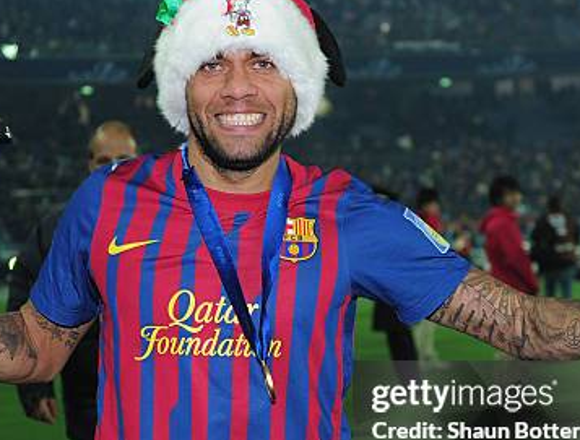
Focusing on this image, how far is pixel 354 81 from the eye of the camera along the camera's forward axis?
161ft

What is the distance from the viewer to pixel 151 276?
273 cm

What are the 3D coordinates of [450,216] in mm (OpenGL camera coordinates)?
(5017, 97, -42035)

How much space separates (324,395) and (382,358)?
13.1 m

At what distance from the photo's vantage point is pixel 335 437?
2.82 m

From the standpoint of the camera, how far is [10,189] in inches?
1546

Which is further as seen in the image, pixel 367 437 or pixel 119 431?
pixel 367 437

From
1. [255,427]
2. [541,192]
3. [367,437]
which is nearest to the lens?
[255,427]

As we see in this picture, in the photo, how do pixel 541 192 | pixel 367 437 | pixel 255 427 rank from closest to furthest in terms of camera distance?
pixel 255 427 < pixel 367 437 < pixel 541 192

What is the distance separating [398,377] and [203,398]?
28.8 feet

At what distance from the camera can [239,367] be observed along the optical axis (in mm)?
2665

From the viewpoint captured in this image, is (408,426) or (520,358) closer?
(520,358)

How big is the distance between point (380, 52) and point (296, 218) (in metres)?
43.5

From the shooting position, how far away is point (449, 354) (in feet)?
51.4

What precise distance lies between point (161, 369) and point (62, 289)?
0.37m

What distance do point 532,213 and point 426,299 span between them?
39.6 meters

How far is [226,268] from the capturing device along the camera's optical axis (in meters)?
2.69

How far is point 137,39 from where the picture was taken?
155ft

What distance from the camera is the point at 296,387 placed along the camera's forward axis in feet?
8.85

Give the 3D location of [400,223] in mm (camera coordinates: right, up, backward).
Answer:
(236, -7, -2879)

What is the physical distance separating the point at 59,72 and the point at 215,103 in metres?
40.0

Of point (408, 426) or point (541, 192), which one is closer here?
point (408, 426)

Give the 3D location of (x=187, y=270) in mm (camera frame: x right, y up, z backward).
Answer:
(-208, -102, -2725)
